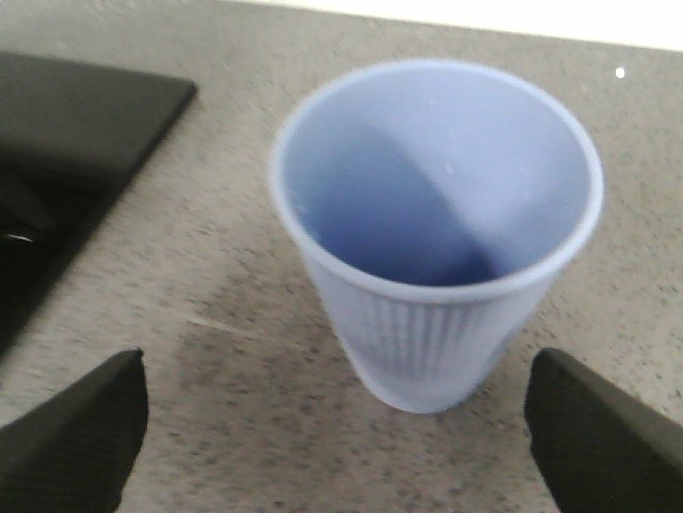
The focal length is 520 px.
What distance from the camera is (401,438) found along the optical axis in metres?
0.20

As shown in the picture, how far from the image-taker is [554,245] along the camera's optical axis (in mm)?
145

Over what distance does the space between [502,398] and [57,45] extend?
371mm

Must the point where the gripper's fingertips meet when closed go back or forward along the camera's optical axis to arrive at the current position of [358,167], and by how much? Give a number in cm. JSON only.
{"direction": "forward", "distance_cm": 5.1}

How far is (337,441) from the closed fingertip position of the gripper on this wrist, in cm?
9.2

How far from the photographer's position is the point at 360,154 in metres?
0.17

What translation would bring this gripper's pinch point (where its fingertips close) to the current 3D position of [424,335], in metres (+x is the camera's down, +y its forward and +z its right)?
(-0.010, 0.008, 0.017)

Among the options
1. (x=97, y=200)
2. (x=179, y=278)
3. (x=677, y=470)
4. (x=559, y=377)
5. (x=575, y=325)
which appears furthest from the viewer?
(x=97, y=200)

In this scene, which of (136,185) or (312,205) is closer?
(312,205)

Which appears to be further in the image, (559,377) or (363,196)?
(363,196)

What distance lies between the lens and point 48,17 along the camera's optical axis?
397 millimetres

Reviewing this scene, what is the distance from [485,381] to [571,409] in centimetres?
11.4

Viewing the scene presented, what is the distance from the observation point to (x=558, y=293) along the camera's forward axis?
0.23 metres

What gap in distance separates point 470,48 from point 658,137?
4.92 inches

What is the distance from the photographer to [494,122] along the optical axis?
157 mm

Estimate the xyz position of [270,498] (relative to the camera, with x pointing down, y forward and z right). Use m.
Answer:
(0.090, 0.188, -0.024)

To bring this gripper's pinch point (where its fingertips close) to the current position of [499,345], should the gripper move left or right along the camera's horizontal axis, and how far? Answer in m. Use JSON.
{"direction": "right", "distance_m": 0.042}

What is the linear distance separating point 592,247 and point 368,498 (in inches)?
5.93

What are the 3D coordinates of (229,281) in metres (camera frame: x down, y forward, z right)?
(0.018, 0.246, -0.051)

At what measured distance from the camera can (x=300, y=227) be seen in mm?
125

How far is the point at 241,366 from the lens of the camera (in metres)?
0.22

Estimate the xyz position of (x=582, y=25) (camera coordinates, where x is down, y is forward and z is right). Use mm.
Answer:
(-140, 340, 157)

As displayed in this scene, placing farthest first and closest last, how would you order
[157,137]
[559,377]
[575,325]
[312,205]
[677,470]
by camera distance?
1. [157,137]
2. [575,325]
3. [312,205]
4. [559,377]
5. [677,470]

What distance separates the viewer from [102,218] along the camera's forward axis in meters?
0.27

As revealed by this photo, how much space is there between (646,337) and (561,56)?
0.634 feet

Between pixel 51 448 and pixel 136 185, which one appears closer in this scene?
pixel 51 448

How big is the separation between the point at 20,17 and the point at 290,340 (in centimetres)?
35.0
